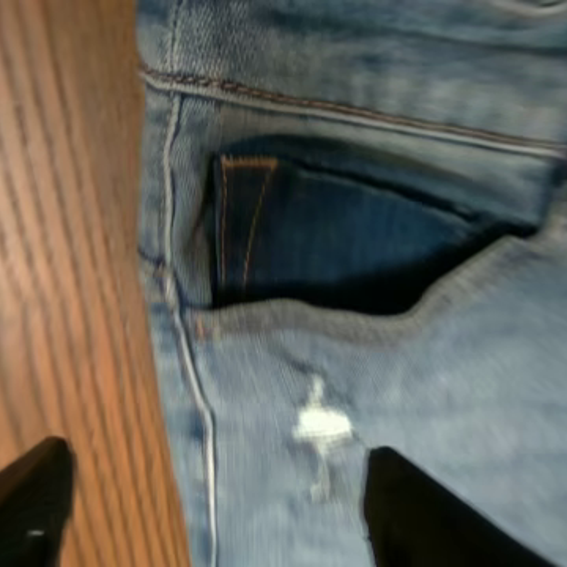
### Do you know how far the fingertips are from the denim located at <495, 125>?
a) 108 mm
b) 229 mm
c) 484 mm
a) 108 mm

